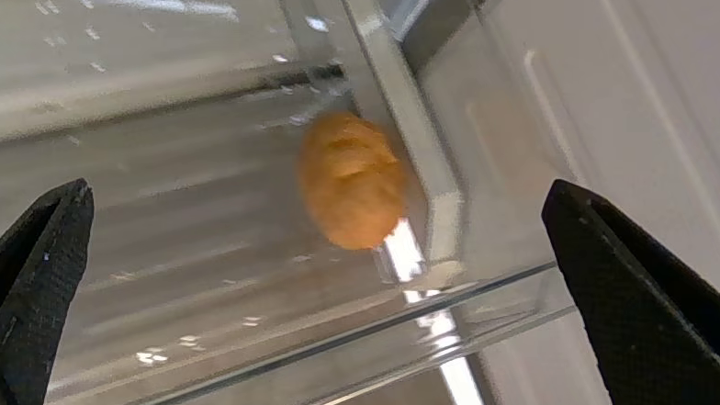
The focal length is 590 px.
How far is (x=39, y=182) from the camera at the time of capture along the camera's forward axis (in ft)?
1.260

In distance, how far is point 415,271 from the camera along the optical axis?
388mm

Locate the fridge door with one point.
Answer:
(693, 111)

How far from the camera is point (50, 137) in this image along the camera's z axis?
0.397 m

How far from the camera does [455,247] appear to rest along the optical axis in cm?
38.7

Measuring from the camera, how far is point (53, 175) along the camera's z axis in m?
0.388
